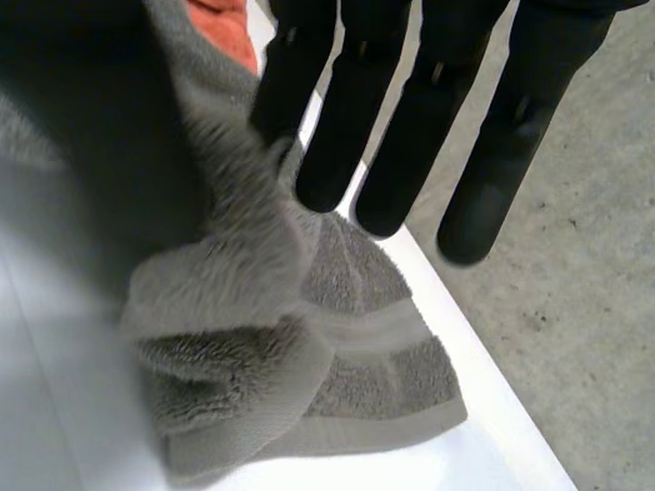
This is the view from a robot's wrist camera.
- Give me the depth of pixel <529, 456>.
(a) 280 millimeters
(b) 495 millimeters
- b
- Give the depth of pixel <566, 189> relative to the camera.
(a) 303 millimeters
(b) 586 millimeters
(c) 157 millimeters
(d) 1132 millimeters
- b
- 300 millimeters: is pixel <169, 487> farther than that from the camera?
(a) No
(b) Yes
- a
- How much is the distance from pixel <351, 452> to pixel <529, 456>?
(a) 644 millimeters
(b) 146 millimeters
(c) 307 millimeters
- c
